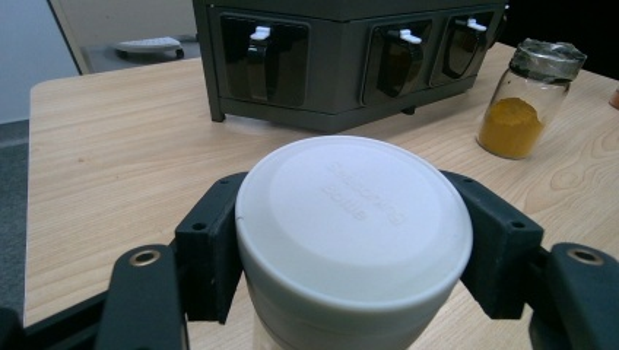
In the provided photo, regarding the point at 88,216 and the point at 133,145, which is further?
the point at 133,145

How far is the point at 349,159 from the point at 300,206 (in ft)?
0.073

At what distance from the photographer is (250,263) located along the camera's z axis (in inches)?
2.66

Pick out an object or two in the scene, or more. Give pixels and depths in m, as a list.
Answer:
- white-lidded spice jar (354, 225): 0.069 m

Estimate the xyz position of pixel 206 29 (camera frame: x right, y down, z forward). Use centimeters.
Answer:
(-11.2, -15.9, 34.3)

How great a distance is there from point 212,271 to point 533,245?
70 millimetres

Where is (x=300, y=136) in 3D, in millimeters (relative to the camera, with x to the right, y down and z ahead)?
(-12, -49, 392)

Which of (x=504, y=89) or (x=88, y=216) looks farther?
(x=504, y=89)

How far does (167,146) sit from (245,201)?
329 millimetres

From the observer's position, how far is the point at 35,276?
233 millimetres

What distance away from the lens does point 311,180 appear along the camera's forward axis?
8.1 cm

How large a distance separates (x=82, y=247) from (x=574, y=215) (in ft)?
1.481

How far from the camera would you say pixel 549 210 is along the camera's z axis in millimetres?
316

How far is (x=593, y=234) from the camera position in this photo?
0.962 ft

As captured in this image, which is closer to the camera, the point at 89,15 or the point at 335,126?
the point at 335,126

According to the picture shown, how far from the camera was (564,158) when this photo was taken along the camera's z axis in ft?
1.301

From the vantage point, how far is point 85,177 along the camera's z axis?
31.8 cm

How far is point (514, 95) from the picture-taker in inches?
14.06
